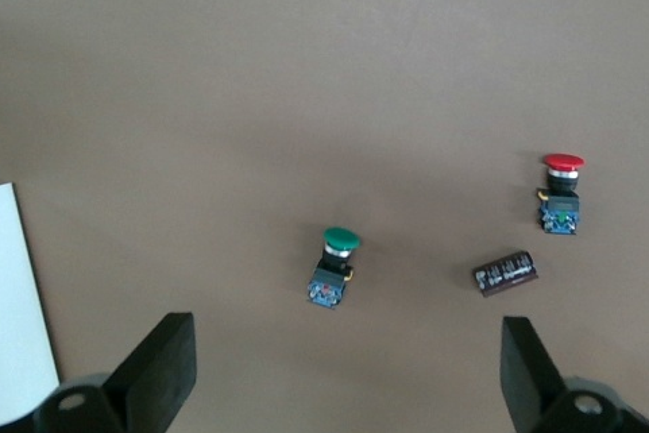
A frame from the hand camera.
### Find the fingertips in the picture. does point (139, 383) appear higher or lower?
lower

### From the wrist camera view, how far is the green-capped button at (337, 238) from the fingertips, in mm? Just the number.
383

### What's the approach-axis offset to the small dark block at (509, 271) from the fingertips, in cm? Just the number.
36.5

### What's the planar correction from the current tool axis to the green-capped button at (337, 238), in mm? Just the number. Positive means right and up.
-37, -86

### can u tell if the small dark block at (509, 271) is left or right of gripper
right

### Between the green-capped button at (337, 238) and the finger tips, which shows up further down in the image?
the finger tips

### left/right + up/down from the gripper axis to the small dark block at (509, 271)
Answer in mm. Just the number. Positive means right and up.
140, -121

